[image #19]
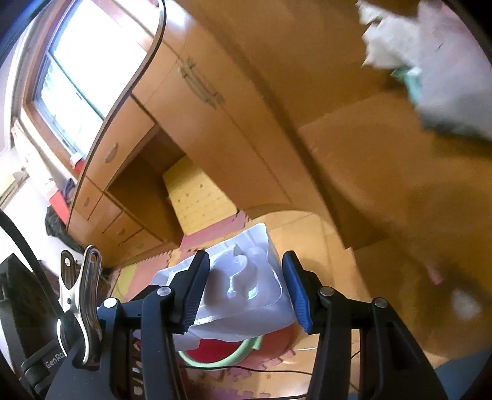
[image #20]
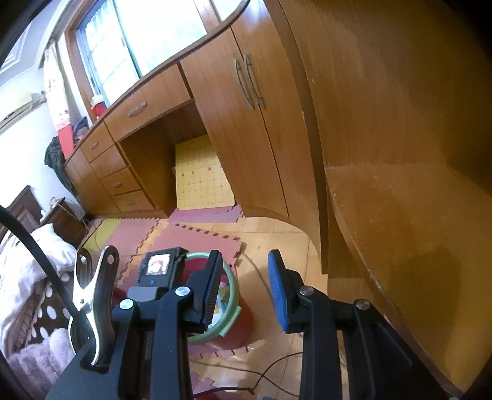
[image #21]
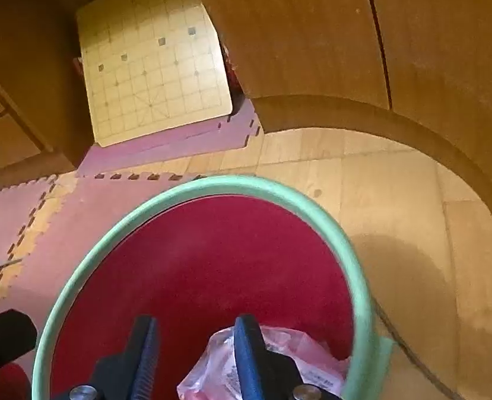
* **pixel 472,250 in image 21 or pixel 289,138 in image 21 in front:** Pixel 472,250 in image 21
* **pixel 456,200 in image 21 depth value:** 49.6 centimeters
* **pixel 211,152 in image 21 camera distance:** 78.2 centimeters
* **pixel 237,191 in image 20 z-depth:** 83.6 centimeters
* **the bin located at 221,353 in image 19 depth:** 31.0 centimeters
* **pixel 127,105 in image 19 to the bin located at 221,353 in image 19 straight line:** 81.0 centimeters
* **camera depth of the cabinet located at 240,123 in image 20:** 56.1 centimeters
